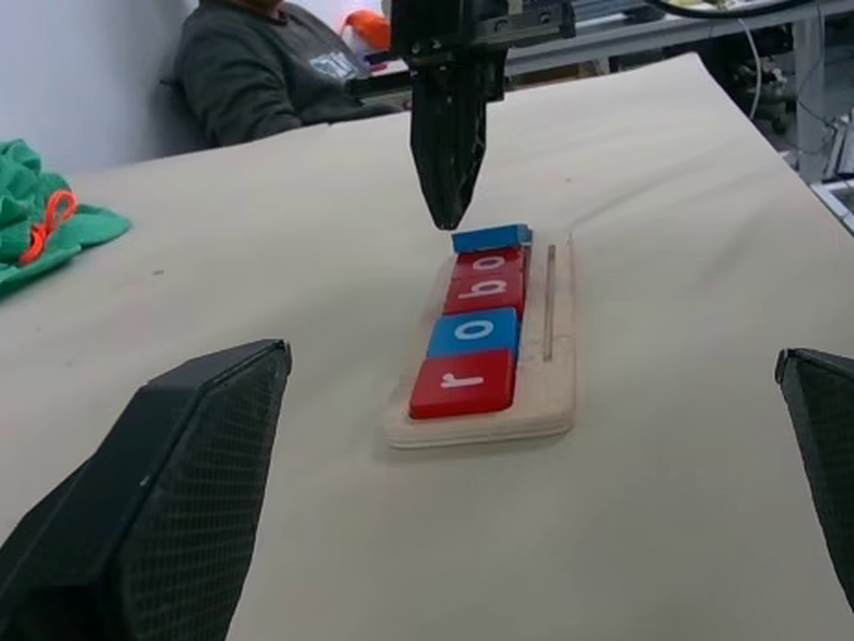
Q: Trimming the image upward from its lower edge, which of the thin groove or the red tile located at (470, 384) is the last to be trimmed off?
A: the thin groove
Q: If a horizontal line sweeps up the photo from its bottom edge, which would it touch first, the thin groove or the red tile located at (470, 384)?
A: the red tile
